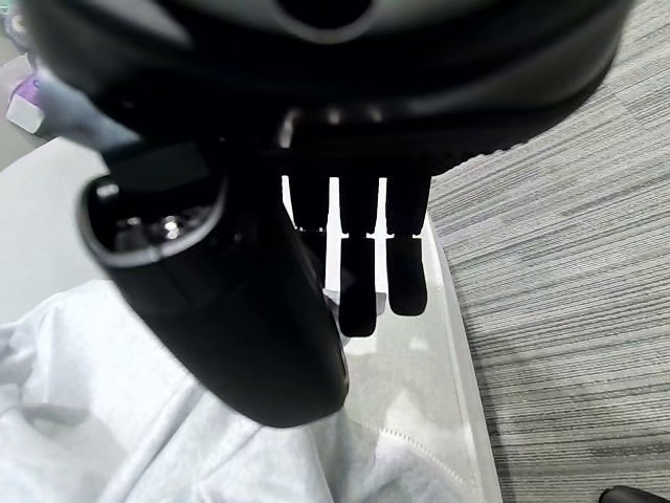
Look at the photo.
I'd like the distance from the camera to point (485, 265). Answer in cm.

about 82 centimetres

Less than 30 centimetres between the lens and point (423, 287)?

yes

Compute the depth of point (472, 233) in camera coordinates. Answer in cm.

about 88 centimetres

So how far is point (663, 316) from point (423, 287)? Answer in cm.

about 77 centimetres

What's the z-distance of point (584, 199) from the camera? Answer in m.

about 0.77 metres

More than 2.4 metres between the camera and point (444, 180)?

no

